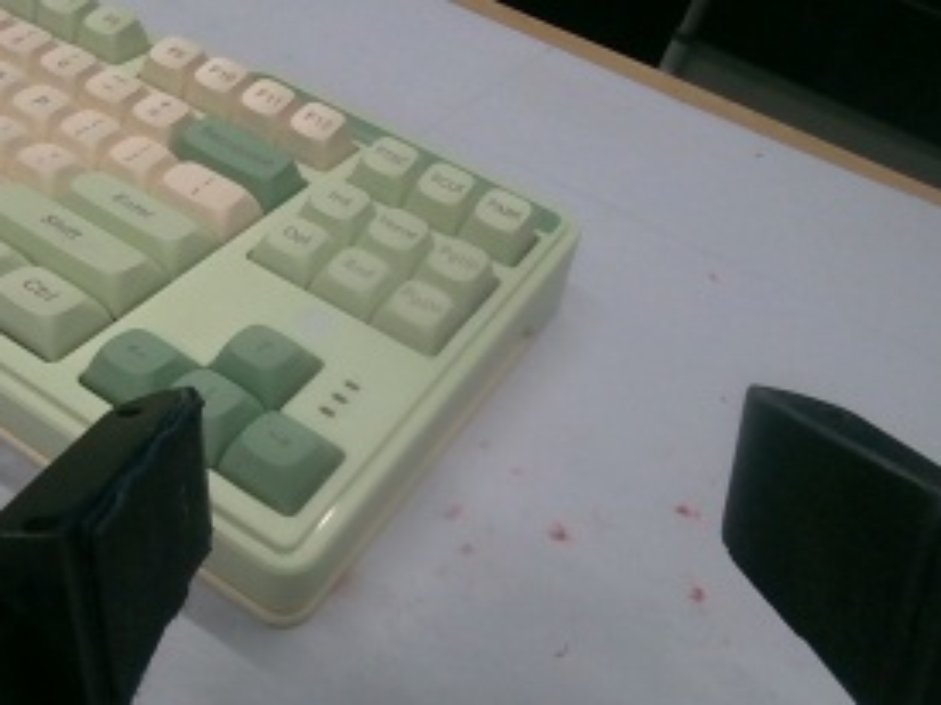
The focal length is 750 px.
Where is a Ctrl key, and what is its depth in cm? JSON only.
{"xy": [39, 309], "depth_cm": 16.3}
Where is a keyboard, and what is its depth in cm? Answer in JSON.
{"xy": [94, 217], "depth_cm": 19.1}
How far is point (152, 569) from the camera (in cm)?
8.0
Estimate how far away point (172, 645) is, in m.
0.149
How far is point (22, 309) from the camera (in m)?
0.164
